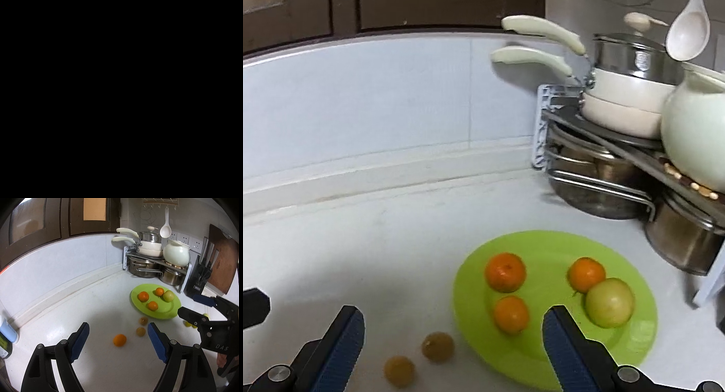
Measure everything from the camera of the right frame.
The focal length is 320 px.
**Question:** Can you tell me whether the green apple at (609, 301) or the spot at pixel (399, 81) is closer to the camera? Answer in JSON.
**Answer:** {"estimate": "green apple at (609, 301)"}

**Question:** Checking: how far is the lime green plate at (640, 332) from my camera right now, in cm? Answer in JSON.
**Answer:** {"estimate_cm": 26.7}

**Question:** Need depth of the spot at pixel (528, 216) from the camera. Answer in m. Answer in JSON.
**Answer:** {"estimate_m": 0.474}

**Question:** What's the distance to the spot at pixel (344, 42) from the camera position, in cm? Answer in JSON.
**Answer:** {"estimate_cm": 41.1}

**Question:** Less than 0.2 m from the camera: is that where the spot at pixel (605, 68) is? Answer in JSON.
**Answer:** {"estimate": false}

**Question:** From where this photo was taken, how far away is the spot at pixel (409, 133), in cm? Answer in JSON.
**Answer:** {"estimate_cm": 51.0}

